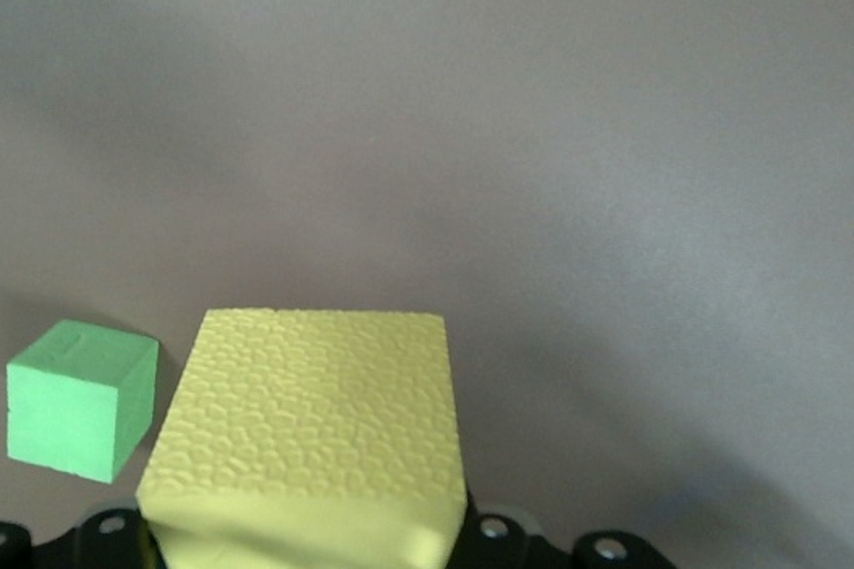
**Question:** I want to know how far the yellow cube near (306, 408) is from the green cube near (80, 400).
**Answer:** Around 24.2 cm.

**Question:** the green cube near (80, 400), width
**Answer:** Around 8.7 cm.

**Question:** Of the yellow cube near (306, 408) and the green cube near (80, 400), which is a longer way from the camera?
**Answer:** The green cube.

